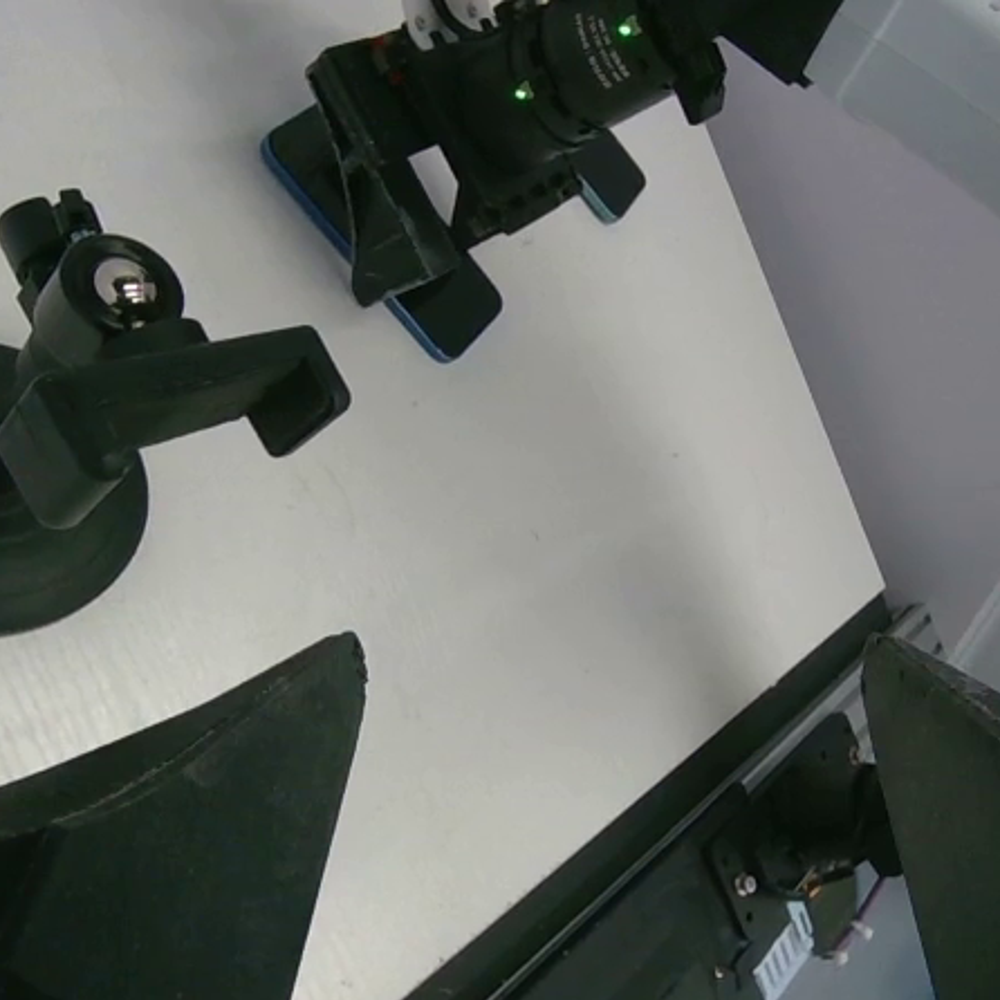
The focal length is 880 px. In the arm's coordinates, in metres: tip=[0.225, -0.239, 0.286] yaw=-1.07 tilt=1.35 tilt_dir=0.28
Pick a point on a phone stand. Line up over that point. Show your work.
Phone stand: pixel (124, 404)
Where the gripper would land: (109, 783)
Offset right in the image: about -0.063 m
Offset up in the image: about 0.058 m
Image right, in the arm's axes = (cos(yaw), sin(yaw)) = (cos(-1.07), sin(-1.07)) = (0.480, -0.877)
Image up, in the arm's axes = (-sin(yaw), cos(yaw)) = (0.877, 0.480)
Move = offset right * image right + offset up * image up = -0.063 * (0.480, -0.877) + 0.058 * (0.877, 0.480) = (0.021, 0.083) m
Goal = tip + move = (0.225, -0.239) + (0.021, 0.083) = (0.246, -0.156) m
Length of the move = sqrt(0.021^2 + 0.083^2) = 0.086 m
Lined up to begin with (within 0.02 m)? 0.086 >= 0.02, so no
